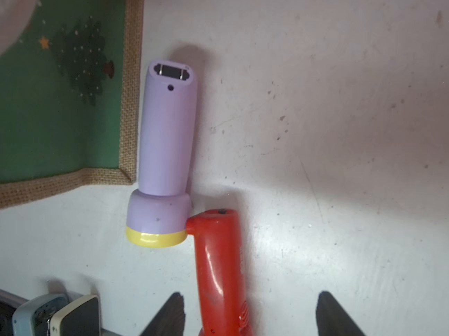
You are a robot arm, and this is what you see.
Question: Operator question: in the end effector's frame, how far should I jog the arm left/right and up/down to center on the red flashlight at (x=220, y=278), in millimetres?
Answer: Move the gripper 22 millimetres to the left and 45 millimetres down.

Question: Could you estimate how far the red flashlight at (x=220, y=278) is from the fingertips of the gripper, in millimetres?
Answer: It measures 72 millimetres.

